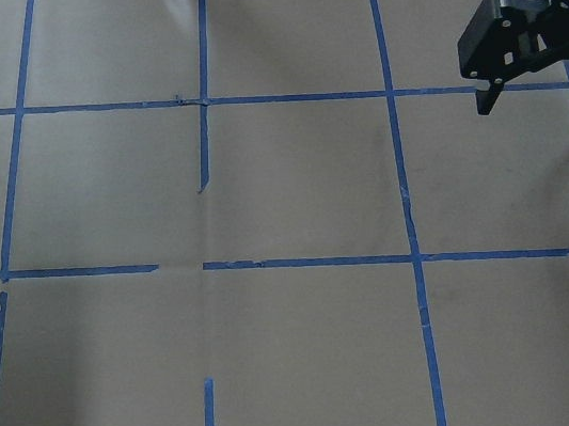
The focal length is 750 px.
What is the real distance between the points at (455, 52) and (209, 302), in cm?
44.0
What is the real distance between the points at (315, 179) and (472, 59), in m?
0.443
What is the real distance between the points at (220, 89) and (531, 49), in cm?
54.6
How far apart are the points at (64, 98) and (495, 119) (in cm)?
55.9
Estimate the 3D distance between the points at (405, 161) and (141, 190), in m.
0.331
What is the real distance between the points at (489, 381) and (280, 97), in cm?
44.0
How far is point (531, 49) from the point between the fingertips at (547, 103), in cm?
7.1
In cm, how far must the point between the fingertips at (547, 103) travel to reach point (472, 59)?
9.4
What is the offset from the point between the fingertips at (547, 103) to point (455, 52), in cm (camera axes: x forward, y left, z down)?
-4.7, 8.3, -2.2
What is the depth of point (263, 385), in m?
0.822
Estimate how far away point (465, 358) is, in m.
0.826
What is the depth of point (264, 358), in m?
0.832
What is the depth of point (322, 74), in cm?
98.9
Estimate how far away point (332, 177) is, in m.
0.921
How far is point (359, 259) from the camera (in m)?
0.873
